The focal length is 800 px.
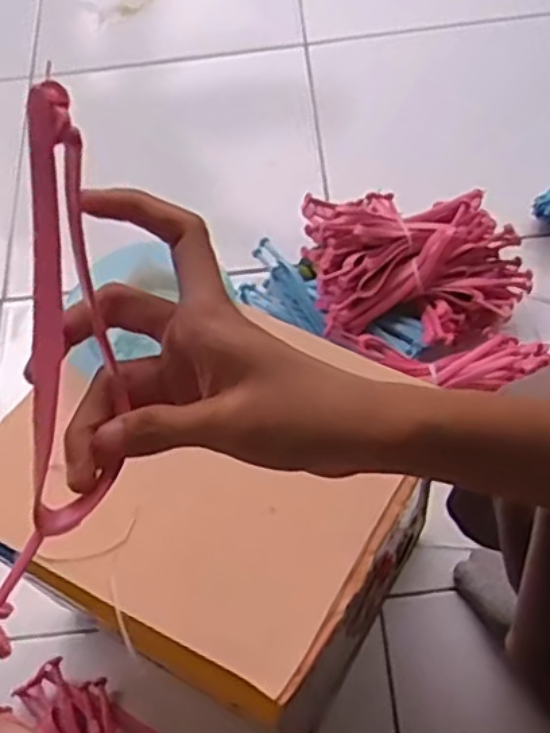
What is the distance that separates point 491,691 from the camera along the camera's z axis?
0.678m

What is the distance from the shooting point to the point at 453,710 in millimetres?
679

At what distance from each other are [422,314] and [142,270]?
1.078 feet

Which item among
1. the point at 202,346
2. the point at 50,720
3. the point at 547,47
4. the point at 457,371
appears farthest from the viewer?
the point at 547,47

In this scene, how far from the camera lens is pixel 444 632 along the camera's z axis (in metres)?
0.703

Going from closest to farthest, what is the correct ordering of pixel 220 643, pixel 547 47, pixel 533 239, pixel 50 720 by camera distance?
pixel 220 643 < pixel 50 720 < pixel 533 239 < pixel 547 47

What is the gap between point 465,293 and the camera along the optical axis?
821 millimetres

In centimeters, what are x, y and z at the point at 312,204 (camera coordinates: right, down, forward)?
(3.8, -16.5, 81.8)

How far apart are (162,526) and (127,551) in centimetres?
2.8

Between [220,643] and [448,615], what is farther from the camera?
[448,615]

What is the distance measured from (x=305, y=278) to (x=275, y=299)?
0.041 meters

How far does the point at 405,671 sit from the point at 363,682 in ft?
0.126

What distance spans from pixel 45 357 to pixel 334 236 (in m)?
0.551

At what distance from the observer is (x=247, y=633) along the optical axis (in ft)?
1.644

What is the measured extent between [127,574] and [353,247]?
0.423m

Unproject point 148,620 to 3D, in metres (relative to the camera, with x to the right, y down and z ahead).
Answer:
(-0.080, 0.161, 0.508)

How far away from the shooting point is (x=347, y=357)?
1.919 feet

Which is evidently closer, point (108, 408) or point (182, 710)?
point (108, 408)

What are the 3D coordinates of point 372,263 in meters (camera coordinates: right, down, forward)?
(0.100, -0.105, 0.817)

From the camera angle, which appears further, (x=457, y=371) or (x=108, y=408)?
(x=457, y=371)

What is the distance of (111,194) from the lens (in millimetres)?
298

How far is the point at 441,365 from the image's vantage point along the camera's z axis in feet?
2.637

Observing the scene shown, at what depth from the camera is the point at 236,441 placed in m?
0.287
